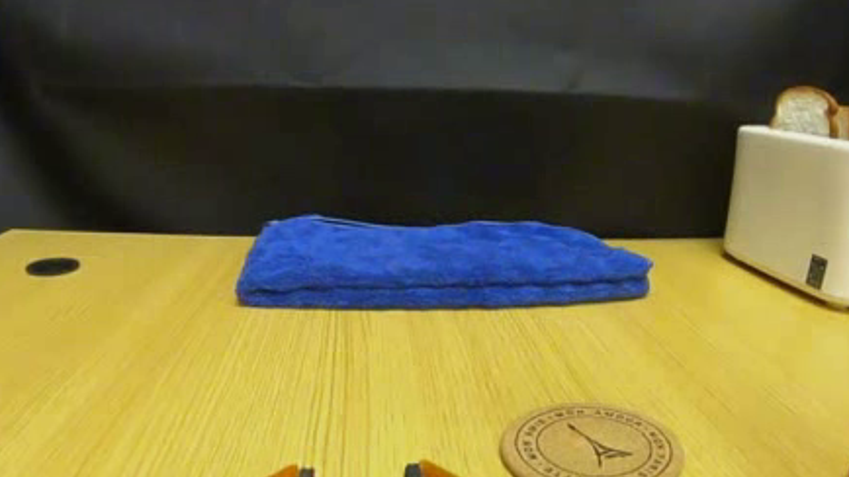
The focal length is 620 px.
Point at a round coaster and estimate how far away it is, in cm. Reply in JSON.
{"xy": [585, 452], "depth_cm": 26.4}
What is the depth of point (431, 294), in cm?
46.4
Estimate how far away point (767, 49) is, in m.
0.562
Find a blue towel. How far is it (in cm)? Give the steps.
Location: (325, 262)
Edge pixels: (247, 261), (648, 268)
Apparent size = √((648 - 247)² + (268 - 261)²) = 401 px
True size ≈ 32.4 cm
Distance from the camera = focal length · true size / apparent size = 620 · 32.4 / 401 = 50.1 cm
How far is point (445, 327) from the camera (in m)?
0.432
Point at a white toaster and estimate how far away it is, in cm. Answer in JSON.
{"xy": [830, 194], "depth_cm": 42.2}
